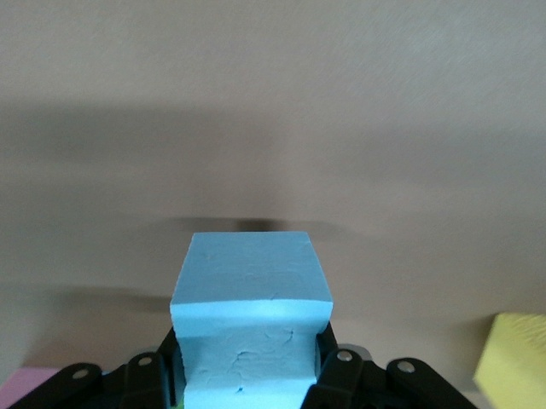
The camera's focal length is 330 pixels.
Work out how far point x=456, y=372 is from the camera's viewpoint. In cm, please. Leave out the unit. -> 25.2
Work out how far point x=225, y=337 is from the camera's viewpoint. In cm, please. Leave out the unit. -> 12.9
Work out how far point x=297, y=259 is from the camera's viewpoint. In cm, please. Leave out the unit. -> 15.3
